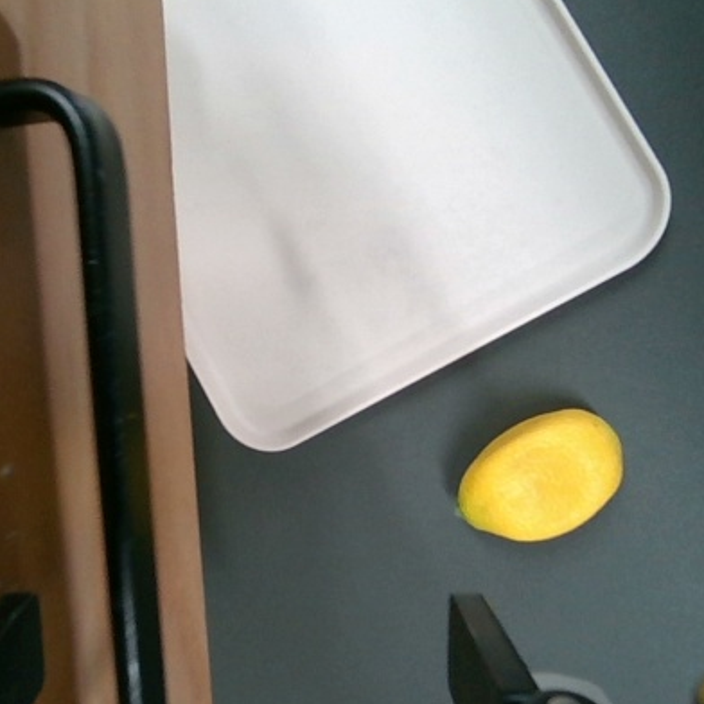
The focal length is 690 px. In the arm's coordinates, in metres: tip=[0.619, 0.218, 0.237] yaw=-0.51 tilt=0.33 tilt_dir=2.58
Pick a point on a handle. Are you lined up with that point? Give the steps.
Handle: at (112, 442)
Going straight down, the gripper lands at: (410, 412)
Gap right in the image ≈ -0.028 m
Gap up in the image ≈ 0.037 m (measured parallel to the ground, though from here the point appears below the landing spot)
Image right, in the arm's axes = (cos(yaw), sin(yaw)) = (cos(-0.51), sin(-0.51)) = (0.873, -0.488)
Image up, in the arm's axes = (-sin(yaw), cos(yaw)) = (0.488, 0.873)
Move = gap right × image right + gap up × image up = -0.028 × (0.873, -0.488) + 0.037 × (0.488, 0.873) = (-0.006, 0.046) m
Goal = tip + move = (0.619, 0.218) + (-0.006, 0.046) = (0.613, 0.264) m
Length of the move = √((-0.006)² + 0.046²) = 0.046 m
Lined up (within 0.02 m)? 0.046 ≥ 0.02, so no
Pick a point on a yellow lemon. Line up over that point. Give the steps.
Yellow lemon: at (541, 475)
Going straight down, the gripper lands at: (410, 412)
Gap right in the image ≈ 0.070 m
Gap up in the image ≈ -0.022 m
Image right, in the arm's axes = (cos(yaw), sin(yaw)) = (cos(-0.51), sin(-0.51)) = (0.873, -0.488)
Image up, in the arm's axes = (-sin(yaw), cos(yaw)) = (0.488, 0.873)
Move = gap right × image right + gap up × image up = 0.070 × (0.873, -0.488) + (-0.022) × (0.488, 0.873) = (0.050, -0.053) m
Goal = tip + move = (0.619, 0.218) + (0.050, -0.053) = (0.669, 0.165) m
Length of the move = √(0.050² + (-0.053)²) = 0.073 m
Lined up before the move (within 0.02 m)? 0.073 ≥ 0.02, so no
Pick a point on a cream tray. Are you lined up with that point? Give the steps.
Cream tray: at (399, 173)
Going straight down, the gripper lands at: (410, 412)
Gap right in the image ≈ -0.004 m
Gap up in the image ≈ 0.133 m
Image right, in the arm's axes = (cos(yaw), sin(yaw)) = (cos(-0.51), sin(-0.51)) = (0.873, -0.488)
Image up, in the arm's axes = (-sin(yaw), cos(yaw)) = (0.488, 0.873)
Move = gap right × image right + gap up × image up = -0.004 × (0.873, -0.488) + 0.133 × (0.488, 0.873) = (0.061, 0.118) m
Goal = tip + move = (0.619, 0.218) + (0.061, 0.118) = (0.680, 0.336) m
Length of the move = √(0.061² + 0.118²) = 0.133 m
Lined up (within 0.02 m)? 0.133 ≥ 0.02, so no
